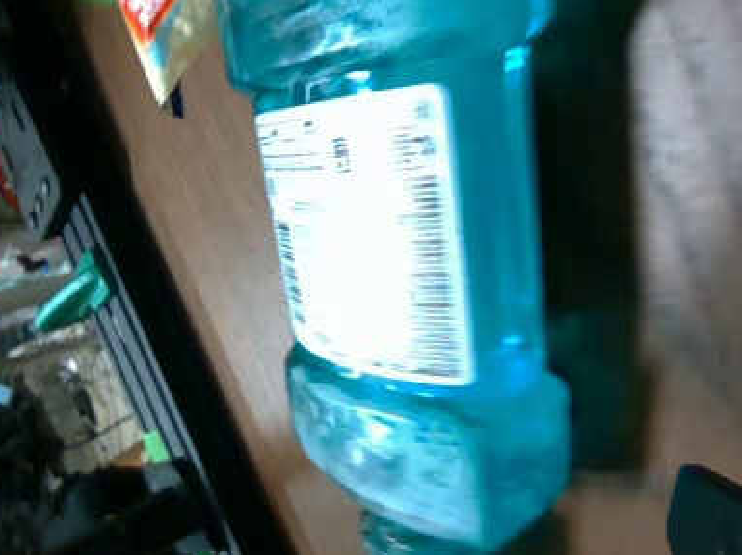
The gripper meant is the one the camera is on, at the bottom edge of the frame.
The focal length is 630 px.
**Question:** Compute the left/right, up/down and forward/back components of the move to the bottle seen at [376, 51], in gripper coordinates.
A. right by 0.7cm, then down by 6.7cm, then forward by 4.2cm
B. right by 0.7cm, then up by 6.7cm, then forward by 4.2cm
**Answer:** B. right by 0.7cm, then up by 6.7cm, then forward by 4.2cm

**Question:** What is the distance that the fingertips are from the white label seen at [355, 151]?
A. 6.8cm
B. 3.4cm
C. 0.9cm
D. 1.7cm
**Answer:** A. 6.8cm

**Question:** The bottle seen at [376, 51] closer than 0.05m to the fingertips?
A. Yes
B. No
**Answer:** B. No

